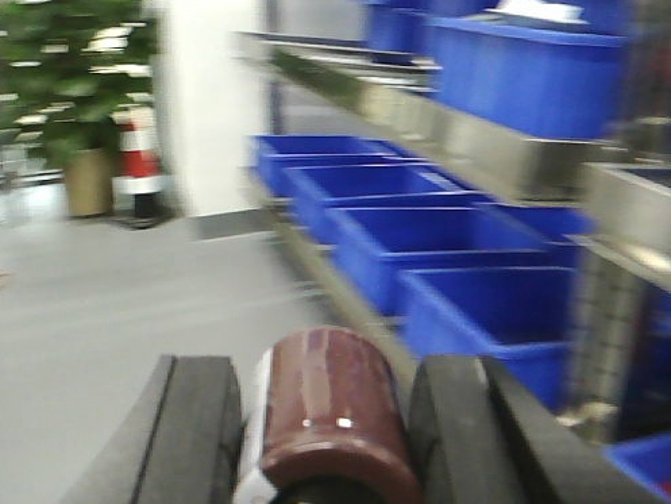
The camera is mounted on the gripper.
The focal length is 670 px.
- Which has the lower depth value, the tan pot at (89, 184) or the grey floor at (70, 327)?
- the grey floor
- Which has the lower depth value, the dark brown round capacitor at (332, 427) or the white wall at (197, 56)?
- the dark brown round capacitor
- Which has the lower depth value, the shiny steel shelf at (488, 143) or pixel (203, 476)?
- pixel (203, 476)
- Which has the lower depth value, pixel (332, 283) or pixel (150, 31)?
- pixel (332, 283)
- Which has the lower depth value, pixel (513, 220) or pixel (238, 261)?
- pixel (513, 220)
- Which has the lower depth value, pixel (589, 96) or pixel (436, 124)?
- pixel (589, 96)
